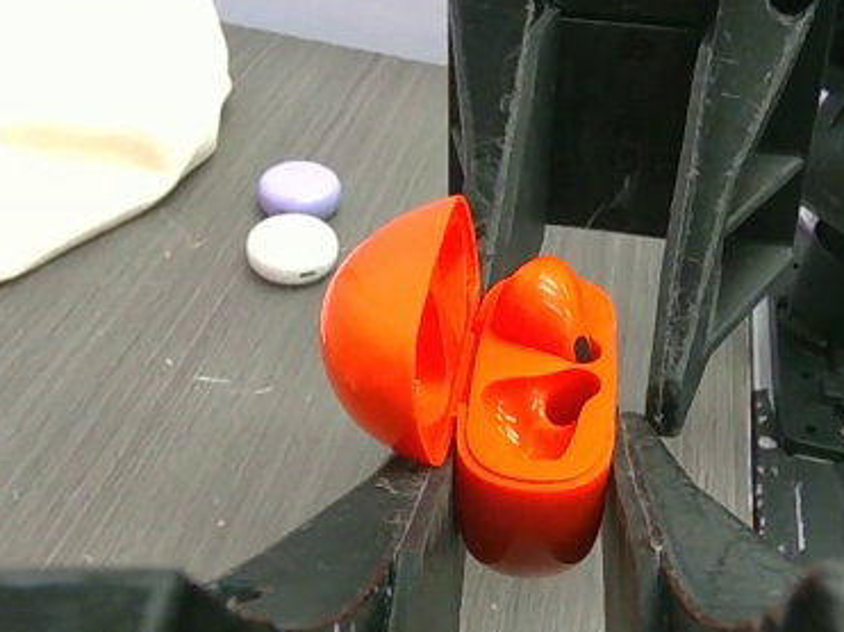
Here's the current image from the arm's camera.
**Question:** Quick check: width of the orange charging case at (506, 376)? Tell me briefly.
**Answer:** Roughly 0.044 m.

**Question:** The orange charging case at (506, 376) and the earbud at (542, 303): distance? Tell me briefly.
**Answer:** Looks like 0.013 m.

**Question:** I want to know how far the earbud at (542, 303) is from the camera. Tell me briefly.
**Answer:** Around 0.126 m.

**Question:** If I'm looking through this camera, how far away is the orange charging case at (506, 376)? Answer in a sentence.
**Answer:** I'd say 0.119 m.

